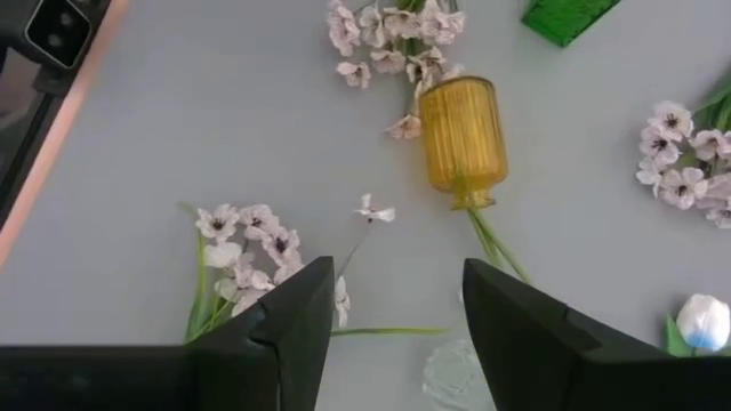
The side of the image the green vase at (560, 17) must move toward to reach the white tulip at (704, 317) is the right.
If the big green leaf at (676, 343) were picked up and set down at the yellow vase at (458, 106), it would have traveled across the image to the left.
